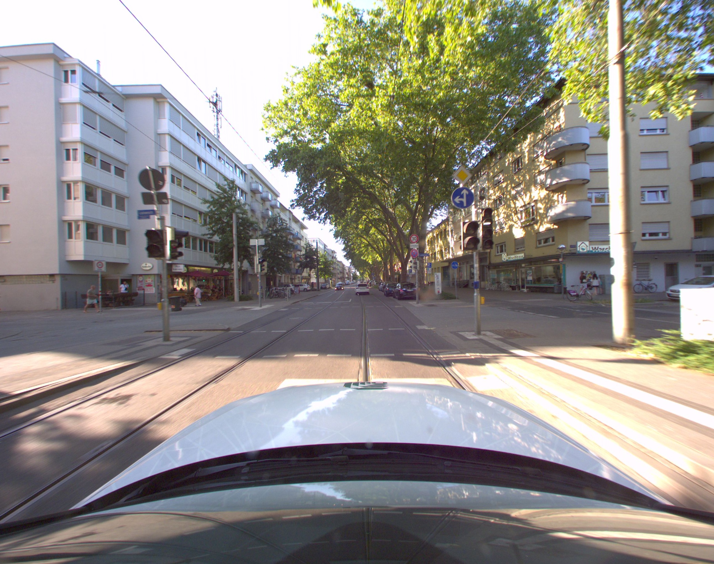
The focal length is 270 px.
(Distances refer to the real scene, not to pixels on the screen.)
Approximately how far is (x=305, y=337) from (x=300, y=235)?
5850 centimetres

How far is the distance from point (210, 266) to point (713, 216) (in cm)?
4442

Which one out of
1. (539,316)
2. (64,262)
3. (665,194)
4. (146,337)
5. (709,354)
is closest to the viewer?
(709,354)

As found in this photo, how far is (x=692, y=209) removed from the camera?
20.7 m

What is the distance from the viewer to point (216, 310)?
1684 centimetres

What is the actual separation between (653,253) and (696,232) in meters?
6.15

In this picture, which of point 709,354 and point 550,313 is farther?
point 550,313

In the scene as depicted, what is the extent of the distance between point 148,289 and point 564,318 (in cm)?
2795

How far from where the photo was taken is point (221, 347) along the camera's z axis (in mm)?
6771

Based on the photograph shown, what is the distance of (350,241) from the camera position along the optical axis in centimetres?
5903

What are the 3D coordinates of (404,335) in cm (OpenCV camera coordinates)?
(120, 154, 756)

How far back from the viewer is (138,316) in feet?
47.2

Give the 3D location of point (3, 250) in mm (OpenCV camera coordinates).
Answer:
(-24318, -1997, 18121)

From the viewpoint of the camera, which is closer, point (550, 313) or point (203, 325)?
point (203, 325)

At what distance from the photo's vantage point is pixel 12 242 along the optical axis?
1811 cm

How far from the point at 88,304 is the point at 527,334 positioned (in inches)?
913

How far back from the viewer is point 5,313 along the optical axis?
17.2 meters

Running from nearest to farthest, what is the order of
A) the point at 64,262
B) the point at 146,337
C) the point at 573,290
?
the point at 146,337 < the point at 573,290 < the point at 64,262

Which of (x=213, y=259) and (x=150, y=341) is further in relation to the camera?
(x=213, y=259)

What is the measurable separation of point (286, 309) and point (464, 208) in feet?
41.7

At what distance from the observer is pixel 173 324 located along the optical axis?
10.9 meters

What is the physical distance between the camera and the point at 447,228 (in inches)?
1967

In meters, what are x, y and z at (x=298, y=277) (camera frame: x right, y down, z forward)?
(-15.61, -0.72, 65.42)
